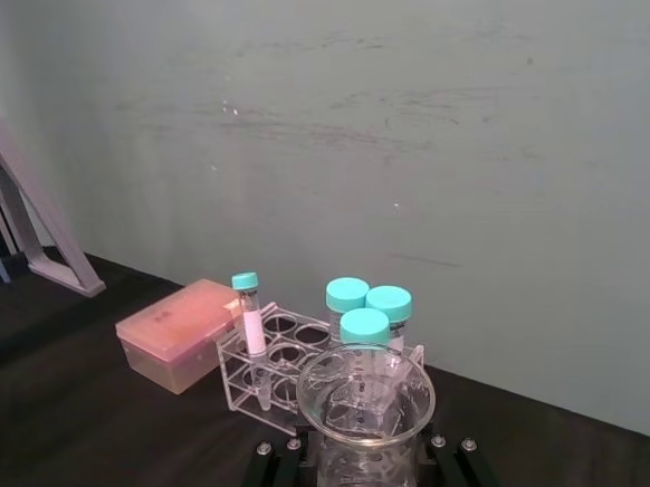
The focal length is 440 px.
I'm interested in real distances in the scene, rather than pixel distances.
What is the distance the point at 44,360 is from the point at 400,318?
0.406 m

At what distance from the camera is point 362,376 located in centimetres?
15.2

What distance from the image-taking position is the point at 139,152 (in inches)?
40.03

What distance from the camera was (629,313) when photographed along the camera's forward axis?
575mm

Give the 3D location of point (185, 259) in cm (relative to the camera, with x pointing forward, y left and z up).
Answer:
(108.0, 34.0, -4.0)

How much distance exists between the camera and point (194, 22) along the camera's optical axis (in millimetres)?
786

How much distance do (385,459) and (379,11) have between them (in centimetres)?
61.4

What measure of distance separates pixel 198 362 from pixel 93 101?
34.01 inches

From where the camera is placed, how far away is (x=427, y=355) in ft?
2.570

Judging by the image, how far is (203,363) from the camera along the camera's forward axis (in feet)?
1.424

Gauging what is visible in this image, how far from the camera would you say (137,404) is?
16.16 inches

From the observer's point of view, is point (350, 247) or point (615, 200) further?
point (350, 247)

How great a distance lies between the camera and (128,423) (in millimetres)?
390

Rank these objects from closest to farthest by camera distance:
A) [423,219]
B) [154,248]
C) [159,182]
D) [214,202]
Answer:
[423,219]
[214,202]
[159,182]
[154,248]

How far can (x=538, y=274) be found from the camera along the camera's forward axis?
621 mm

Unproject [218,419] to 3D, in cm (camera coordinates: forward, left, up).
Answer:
(38.8, 9.5, -15.7)

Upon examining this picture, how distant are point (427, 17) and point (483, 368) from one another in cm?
54.6

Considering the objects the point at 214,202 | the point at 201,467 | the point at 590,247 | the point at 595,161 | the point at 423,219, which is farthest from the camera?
the point at 214,202

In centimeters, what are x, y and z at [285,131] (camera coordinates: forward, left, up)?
(76.8, 6.9, 19.5)

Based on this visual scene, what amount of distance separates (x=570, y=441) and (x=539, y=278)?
0.324 meters

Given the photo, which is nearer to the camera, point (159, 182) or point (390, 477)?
point (390, 477)

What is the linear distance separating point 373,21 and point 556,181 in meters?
0.330

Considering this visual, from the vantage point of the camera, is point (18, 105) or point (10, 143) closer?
point (10, 143)
